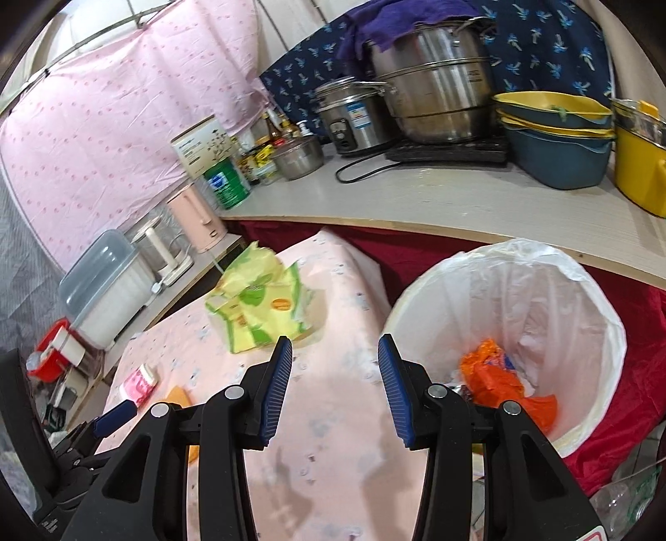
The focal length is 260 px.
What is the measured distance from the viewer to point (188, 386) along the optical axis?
338 millimetres

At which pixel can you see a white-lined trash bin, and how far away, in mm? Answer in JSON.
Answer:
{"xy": [511, 283], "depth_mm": 275}

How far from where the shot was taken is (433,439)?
0.064 meters

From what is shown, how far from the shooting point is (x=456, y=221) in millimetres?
327

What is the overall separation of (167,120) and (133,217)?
0.442 metres

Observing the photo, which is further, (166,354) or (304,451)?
(166,354)

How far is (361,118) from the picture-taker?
0.633 meters

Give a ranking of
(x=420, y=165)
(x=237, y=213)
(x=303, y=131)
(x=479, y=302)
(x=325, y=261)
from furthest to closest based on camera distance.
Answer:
1. (x=303, y=131)
2. (x=237, y=213)
3. (x=420, y=165)
4. (x=325, y=261)
5. (x=479, y=302)

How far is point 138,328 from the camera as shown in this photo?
0.657 metres

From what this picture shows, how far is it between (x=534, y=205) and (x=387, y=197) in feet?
0.869

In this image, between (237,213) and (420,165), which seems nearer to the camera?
(420,165)

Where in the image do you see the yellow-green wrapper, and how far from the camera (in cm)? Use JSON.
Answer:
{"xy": [263, 307], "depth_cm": 30.6}

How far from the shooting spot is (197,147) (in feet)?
2.550

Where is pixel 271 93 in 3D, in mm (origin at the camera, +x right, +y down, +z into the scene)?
(-328, -968, 1050)

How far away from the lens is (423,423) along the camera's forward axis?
6.8 cm

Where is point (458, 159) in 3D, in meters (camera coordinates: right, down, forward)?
(0.248, -0.242, 0.435)

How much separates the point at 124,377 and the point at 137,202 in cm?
71.9

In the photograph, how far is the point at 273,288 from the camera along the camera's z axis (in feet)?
0.964

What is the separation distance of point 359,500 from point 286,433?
0.348 feet
